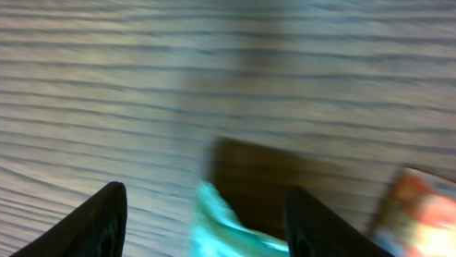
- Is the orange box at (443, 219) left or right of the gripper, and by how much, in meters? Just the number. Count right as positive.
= 0.091
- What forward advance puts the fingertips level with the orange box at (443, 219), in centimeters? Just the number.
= 1.2
